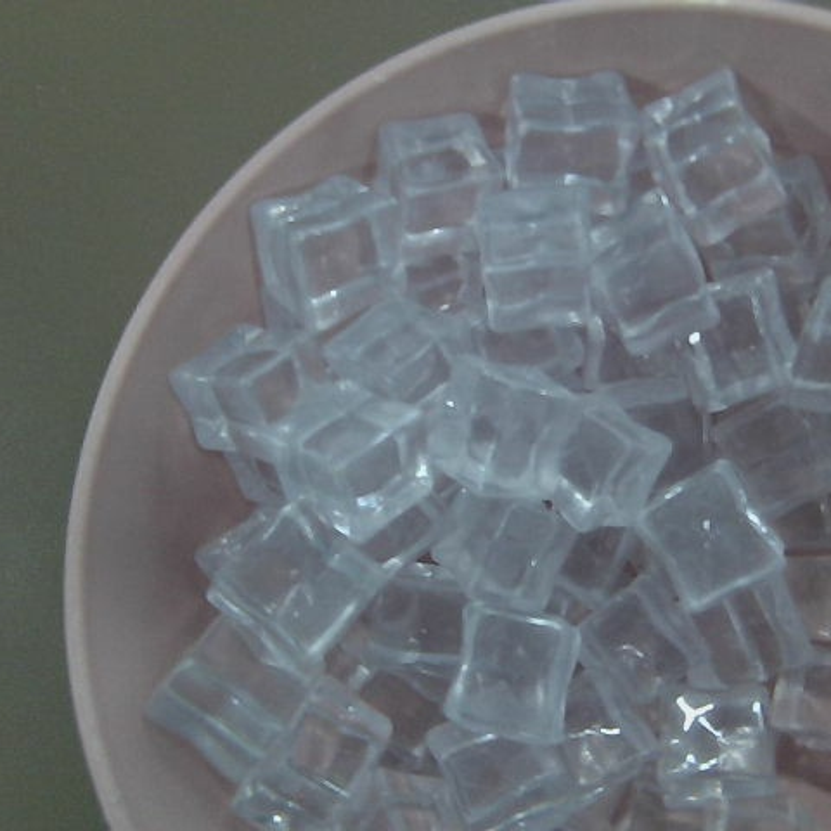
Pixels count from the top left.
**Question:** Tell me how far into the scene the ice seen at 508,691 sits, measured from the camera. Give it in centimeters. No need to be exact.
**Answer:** 17 cm

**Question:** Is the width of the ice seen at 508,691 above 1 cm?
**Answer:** yes

